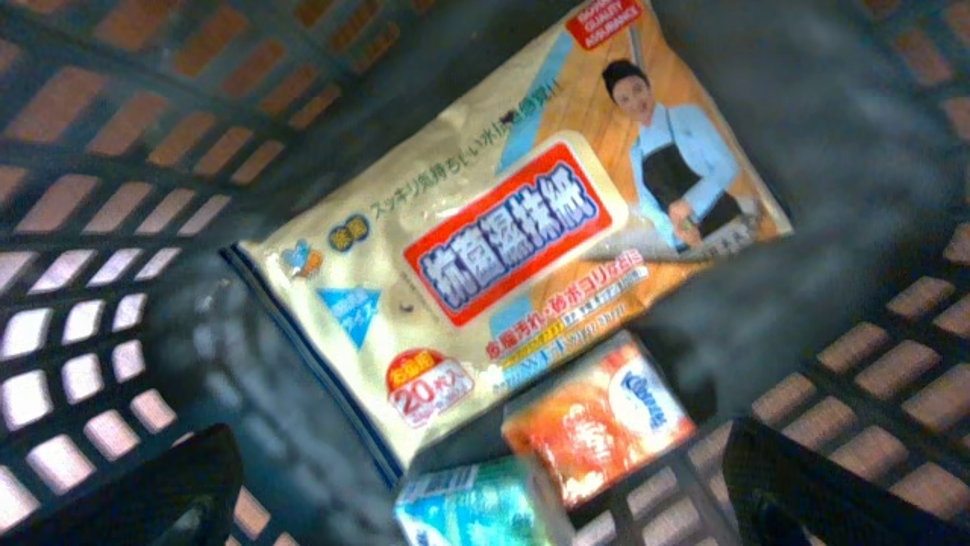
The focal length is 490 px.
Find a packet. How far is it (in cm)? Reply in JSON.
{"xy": [600, 425], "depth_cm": 22.1}
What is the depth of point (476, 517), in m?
0.218
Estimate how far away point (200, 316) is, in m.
0.260
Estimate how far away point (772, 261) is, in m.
0.231
